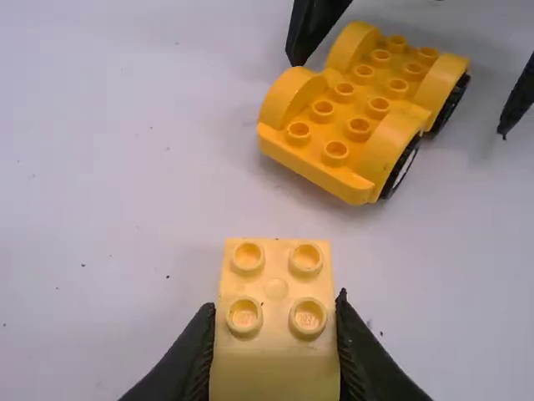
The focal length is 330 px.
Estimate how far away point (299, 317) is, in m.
0.08
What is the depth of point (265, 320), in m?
0.08
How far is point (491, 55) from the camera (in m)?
0.19
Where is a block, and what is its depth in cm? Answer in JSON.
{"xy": [275, 352], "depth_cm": 7.6}
